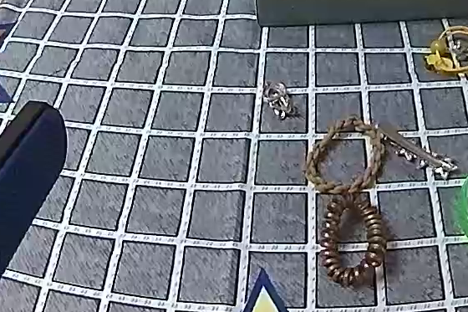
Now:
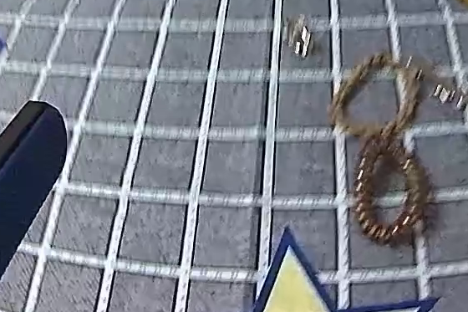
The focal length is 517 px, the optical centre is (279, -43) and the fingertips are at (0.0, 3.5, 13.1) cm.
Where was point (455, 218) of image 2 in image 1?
[412, 265]
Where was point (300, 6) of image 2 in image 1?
[281, 73]
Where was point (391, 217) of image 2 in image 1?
[354, 261]
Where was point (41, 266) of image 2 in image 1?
[43, 296]
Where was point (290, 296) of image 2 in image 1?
out of view
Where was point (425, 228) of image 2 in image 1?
[385, 273]
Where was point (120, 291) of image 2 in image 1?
out of view
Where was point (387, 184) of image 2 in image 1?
[352, 234]
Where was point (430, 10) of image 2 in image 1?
[400, 78]
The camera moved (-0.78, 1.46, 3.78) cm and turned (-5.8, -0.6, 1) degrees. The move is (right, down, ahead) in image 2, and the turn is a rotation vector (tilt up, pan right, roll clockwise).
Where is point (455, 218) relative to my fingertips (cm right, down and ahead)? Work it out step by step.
In image 1: (412, 265)
Lens distortion: large, but it mostly cancels out here
With the camera's turn undone = (412, 265) rotated by (5.8, 0.6, -1) degrees = (415, 196)
Disparity in x = 415 - 455 = -40 px
Pixels from centre = 415 - 279 = 136 px
Depth = (focal length * move right - pixels from centre * move ahead) / disparity = (517 * (-0.78) - 136 * 3.78) / (-40) = (-403.26 - 514.08) / (-40) = -917.34 / (-40) = 22.9 cm
Right of the camera ≈ 9.0 cm
Down from the camera ≈ 13.3 cm
Offset = (right, down, depth) - fingertips = (9.0, 13.3, 22.9) - (0.0, 3.5, 13.1) = (9.0, 9.8, 9.8) cm
Between the fingers? no
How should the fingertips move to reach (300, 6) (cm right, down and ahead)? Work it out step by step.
In image 1: (281, 73)
Lens distortion: too large to triangulate
Estimated depth ≈ 36.0 cm
Right of the camera = (x - centre x) * depth / focal length = (300 - 279) * 36.0 / 517 = 1.5 cm
Down from the camera = (y - centre y) * depth / focal length = (6 - (-43)) * 36.0 / 517 = 3.4 cm
Offset = (right, down, depth) - fingertips = (1.5, 3.4, 36.0) - (0.0, 3.5, 13.1) = (1.5, -0.1, 22.9) cm
Between the fingers? no
